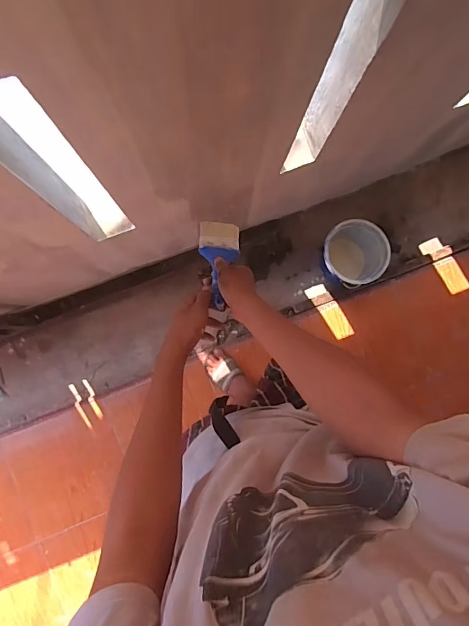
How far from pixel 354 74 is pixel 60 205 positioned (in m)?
0.599

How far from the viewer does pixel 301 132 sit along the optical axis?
3.438 ft

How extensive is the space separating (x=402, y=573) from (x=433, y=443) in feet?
0.357

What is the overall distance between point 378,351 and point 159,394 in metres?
1.269

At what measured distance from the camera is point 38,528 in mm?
1517

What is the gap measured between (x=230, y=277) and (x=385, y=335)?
115.2 cm

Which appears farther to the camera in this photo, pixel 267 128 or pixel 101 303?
pixel 101 303

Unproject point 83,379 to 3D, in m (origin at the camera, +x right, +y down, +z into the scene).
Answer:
(-0.595, 0.266, 1.575)

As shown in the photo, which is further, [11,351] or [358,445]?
[11,351]

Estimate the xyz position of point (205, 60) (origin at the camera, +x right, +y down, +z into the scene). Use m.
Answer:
(-0.036, -0.318, 0.514)

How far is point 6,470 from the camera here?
60.94 inches

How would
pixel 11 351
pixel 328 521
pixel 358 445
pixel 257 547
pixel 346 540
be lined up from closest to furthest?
pixel 346 540 < pixel 328 521 < pixel 257 547 < pixel 358 445 < pixel 11 351

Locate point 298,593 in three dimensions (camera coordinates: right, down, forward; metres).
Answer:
(0.041, 0.178, 0.244)

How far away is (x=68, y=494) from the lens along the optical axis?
1516mm

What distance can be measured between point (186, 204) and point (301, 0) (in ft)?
1.921

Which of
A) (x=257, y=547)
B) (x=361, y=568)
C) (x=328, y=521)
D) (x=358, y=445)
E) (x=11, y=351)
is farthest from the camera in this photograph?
(x=11, y=351)

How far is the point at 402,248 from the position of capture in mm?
1704

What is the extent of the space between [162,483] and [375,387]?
10.05 inches

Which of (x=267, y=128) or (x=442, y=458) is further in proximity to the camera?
(x=267, y=128)

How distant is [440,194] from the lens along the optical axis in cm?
166.5

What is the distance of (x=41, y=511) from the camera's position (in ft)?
5.006

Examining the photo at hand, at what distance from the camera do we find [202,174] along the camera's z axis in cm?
86.0

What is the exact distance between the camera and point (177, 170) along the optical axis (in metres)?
0.794
